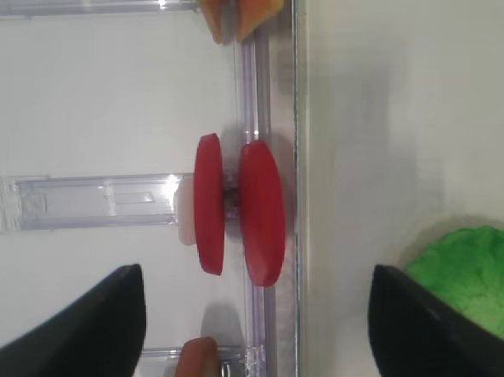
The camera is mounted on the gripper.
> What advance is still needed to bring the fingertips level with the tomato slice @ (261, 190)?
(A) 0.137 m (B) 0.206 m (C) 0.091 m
C
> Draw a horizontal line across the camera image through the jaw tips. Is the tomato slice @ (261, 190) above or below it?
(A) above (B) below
A
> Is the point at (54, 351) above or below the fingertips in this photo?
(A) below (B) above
A
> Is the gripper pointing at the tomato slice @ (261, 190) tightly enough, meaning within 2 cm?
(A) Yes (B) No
A
